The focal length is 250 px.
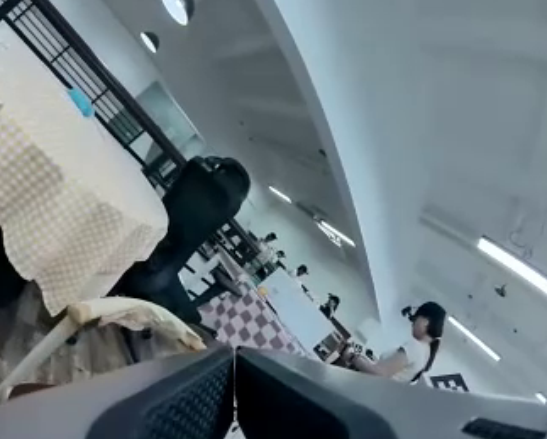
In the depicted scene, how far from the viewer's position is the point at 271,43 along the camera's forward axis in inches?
137.90

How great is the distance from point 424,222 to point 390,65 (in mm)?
2865

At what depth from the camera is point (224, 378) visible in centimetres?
9.2

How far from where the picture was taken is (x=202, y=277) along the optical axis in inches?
79.10

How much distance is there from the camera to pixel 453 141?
2.996 meters

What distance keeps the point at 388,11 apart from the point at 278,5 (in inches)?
54.54

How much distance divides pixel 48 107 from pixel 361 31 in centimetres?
263.8

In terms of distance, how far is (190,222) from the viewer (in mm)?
1080

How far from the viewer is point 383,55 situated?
7.802 feet

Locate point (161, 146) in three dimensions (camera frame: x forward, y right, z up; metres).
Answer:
(1.612, -0.757, 0.510)

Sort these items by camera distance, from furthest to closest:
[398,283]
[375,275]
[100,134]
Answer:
1. [398,283]
2. [375,275]
3. [100,134]

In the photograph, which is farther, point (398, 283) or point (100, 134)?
point (398, 283)

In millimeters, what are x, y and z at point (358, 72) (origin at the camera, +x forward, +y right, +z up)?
(2297, 859, 1420)

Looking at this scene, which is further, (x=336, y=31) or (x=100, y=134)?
(x=336, y=31)

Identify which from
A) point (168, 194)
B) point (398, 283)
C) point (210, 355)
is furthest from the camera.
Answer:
point (398, 283)

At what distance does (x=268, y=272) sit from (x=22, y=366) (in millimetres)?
1854

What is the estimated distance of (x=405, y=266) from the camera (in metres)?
5.098

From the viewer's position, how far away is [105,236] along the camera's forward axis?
560 mm

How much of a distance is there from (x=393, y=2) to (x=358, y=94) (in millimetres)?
1071

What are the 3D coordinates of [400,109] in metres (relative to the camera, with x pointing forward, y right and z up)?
(2.866, 1.550, 1.301)

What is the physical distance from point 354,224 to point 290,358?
3523mm

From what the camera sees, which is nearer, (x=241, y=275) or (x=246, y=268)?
(x=241, y=275)

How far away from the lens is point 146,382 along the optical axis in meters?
0.068
